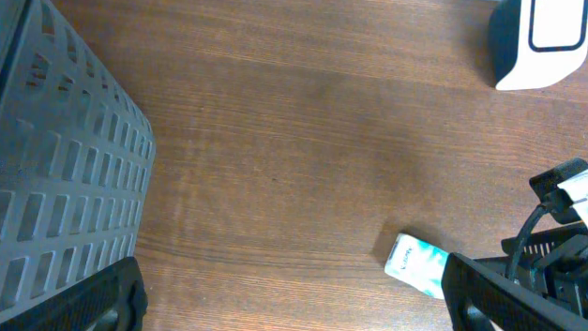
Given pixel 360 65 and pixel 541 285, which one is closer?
pixel 541 285

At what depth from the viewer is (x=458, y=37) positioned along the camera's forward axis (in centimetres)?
44.4

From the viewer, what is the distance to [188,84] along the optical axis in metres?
0.42

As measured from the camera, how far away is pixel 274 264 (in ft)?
1.25

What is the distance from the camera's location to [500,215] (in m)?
0.40

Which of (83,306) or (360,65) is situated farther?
(360,65)

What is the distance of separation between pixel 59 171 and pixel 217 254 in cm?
21.9

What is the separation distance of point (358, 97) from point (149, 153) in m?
0.28

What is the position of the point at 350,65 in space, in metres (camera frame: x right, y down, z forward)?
(0.080, -0.142, 0.431)

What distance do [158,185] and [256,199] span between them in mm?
129

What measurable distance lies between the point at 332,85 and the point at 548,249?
0.982ft

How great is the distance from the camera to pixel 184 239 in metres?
0.38

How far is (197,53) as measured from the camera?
0.43 meters

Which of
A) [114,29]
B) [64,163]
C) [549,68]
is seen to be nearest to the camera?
[64,163]

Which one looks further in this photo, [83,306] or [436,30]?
[436,30]

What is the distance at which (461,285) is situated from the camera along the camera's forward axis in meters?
0.08

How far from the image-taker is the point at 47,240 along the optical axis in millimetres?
198

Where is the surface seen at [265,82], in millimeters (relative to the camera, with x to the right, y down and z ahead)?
(-39, -116, 423)

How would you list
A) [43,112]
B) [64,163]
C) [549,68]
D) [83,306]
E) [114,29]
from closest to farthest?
1. [83,306]
2. [43,112]
3. [64,163]
4. [549,68]
5. [114,29]

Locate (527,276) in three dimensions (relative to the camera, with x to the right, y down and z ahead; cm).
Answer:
(18.2, 8.6, 23.5)

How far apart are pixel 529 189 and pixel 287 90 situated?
0.36 metres

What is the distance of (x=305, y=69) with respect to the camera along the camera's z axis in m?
0.43
